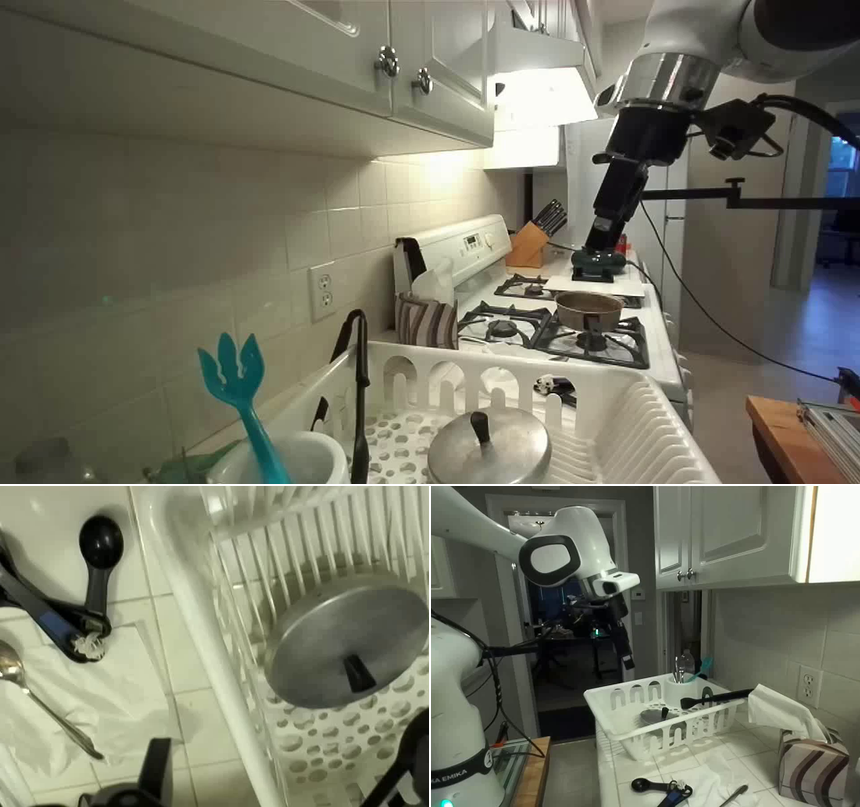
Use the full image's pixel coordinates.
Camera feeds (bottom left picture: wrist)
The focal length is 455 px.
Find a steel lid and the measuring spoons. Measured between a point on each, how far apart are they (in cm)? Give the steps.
Steel lid: at (357, 638), depth ~ 40.4 cm
Measuring spoons: at (56, 626), depth ~ 41.1 cm
Difference in the image plane ~ 27.0 cm
Depth difference = 41.1 - 40.4 = 0.7 cm
Distance = sqrt(difference in the image plane**2 + depth difference**2) = sqrt(27.0**2 + 0.7**2) = 27.0 cm
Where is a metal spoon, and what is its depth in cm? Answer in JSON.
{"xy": [53, 715], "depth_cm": 48.0}
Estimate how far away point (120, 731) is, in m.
0.490
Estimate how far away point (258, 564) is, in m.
0.396
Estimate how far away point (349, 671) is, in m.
0.408
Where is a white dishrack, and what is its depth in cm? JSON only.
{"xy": [208, 651], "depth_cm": 33.1}
